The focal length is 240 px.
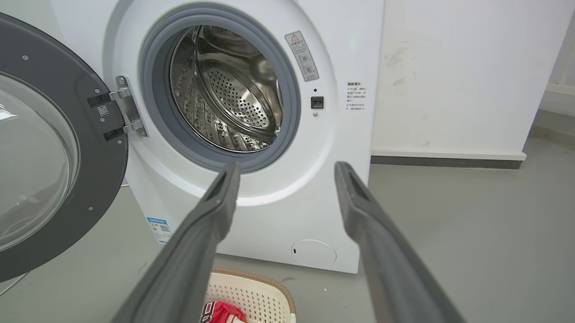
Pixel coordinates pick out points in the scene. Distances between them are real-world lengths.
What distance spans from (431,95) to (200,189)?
87.9 centimetres

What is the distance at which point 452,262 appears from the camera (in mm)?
670

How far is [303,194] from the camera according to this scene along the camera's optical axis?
1.712ft

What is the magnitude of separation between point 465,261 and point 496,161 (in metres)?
0.557

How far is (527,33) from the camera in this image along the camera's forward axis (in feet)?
2.440

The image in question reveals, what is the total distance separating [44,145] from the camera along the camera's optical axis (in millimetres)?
404

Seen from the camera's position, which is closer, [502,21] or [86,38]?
[86,38]

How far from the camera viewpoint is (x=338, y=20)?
1.115 ft

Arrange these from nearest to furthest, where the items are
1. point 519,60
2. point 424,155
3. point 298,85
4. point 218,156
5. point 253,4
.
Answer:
point 253,4
point 298,85
point 218,156
point 519,60
point 424,155

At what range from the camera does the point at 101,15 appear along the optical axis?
1.357 feet

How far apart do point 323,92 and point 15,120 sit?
51.5 cm

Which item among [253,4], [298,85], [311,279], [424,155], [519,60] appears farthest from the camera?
[424,155]

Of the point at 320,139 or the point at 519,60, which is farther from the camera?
the point at 519,60

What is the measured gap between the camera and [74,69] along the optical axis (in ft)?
1.353

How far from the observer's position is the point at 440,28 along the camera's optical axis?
2.584ft

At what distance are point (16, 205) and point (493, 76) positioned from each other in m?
1.336

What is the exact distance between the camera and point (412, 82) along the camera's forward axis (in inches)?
35.20

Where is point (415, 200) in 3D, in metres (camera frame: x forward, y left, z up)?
(0.887, -0.465, -0.143)

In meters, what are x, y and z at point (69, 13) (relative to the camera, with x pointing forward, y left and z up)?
(0.422, 0.417, 0.283)

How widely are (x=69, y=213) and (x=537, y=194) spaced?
140.1 cm

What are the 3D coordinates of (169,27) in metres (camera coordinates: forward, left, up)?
(0.414, 0.211, 0.241)

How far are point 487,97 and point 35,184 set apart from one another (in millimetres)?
1304

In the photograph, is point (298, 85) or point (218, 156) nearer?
point (298, 85)
